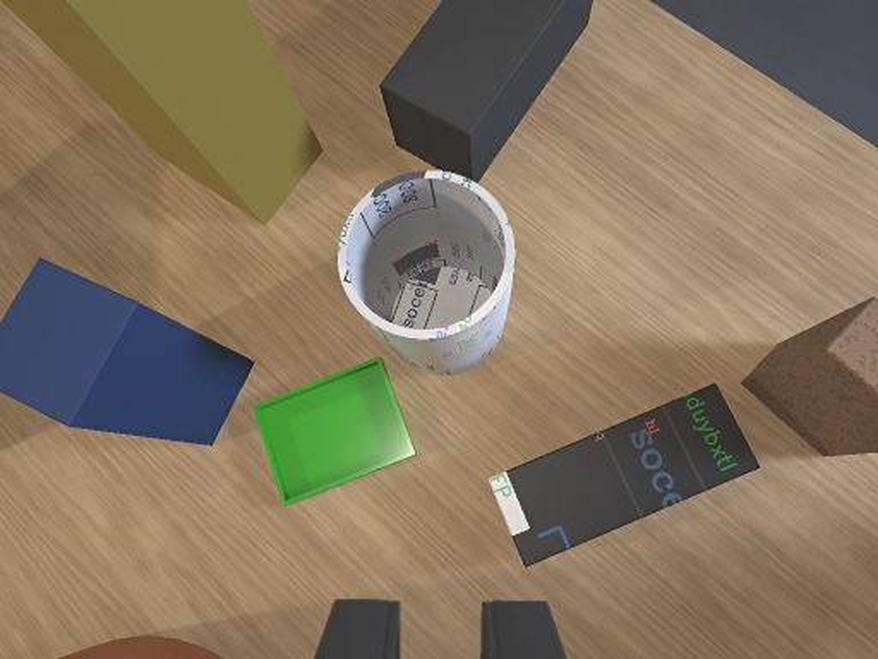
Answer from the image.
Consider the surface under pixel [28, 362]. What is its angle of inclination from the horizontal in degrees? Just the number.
0
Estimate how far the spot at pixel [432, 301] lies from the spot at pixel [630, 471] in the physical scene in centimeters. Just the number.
13.9
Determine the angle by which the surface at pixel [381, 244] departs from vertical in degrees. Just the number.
1
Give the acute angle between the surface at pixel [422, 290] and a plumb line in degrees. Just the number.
90
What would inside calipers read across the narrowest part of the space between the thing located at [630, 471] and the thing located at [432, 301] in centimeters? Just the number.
5.6
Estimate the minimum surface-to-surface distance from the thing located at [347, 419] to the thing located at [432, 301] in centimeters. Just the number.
0.8
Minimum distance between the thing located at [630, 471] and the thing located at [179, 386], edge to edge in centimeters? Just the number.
14.7
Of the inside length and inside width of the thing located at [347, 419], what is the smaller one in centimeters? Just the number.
5.2
